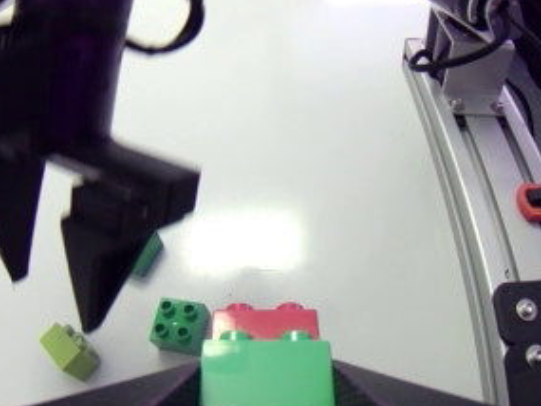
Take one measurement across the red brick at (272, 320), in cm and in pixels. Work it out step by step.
Actual size ≈ 3.3 cm
Edges: (211, 320), (317, 320)
Size in pixels = 317 - 211 = 106 px
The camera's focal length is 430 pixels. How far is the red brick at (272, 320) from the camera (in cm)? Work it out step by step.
Depth = focal length · actual size / size in pixels = 430 · 3.3 / 106 = 13.4 cm
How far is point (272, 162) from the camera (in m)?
0.358
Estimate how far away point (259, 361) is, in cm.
10.6
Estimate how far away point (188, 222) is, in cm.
33.6
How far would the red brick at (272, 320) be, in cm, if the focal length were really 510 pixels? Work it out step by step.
Depth = focal length · actual size / size in pixels = 510 · 3.3 / 106 = 15.9 cm
